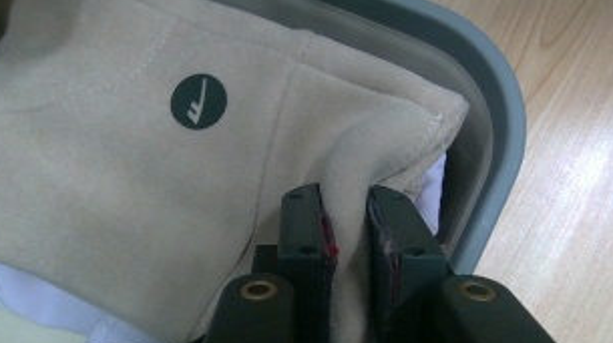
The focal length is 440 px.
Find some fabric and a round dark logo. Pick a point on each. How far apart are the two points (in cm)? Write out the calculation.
Fabric: at (49, 163), depth ≈ 12.6 cm
Round dark logo: at (199, 99), depth ≈ 13.2 cm
Difference in the image plane ≈ 4.7 cm
Depth difference = 13.2 - 12.6 = 0.6 cm
Straight-line distance = sqrt(difference in the image plane^2 + depth difference^2) = sqrt(4.7^2 + 0.6^2) = 4.7 cm
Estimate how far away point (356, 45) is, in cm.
13.3
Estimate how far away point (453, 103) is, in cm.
11.2
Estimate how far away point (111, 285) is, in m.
0.11
